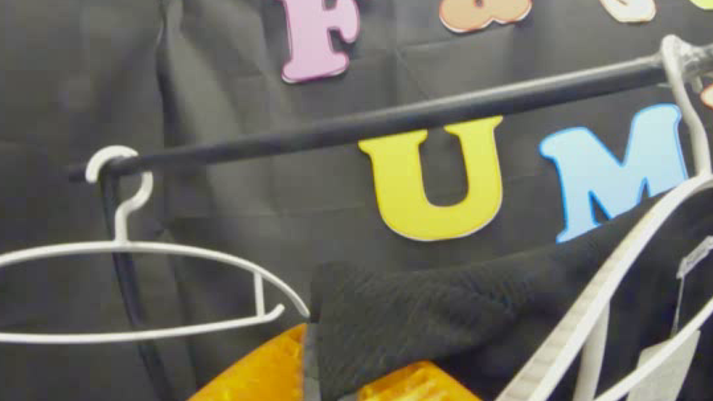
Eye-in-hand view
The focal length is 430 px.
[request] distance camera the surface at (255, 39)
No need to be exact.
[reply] Its depth is about 110 cm.
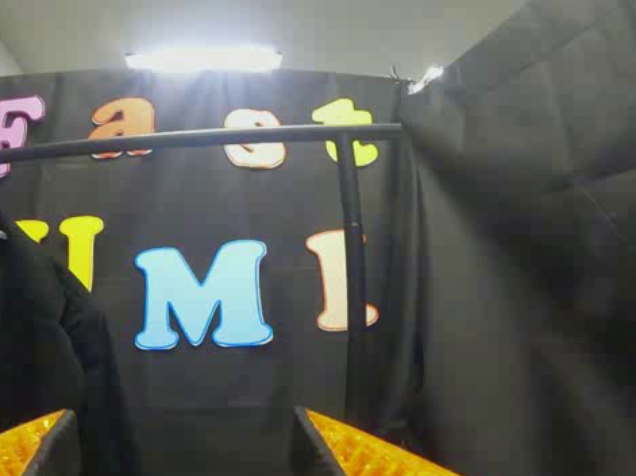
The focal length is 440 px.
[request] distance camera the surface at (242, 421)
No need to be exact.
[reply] Its depth is about 95 cm.
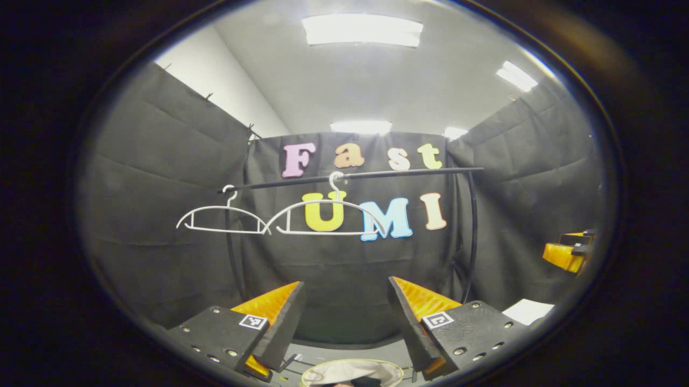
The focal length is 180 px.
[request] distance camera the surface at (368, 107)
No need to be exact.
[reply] Its depth is about 243 cm.
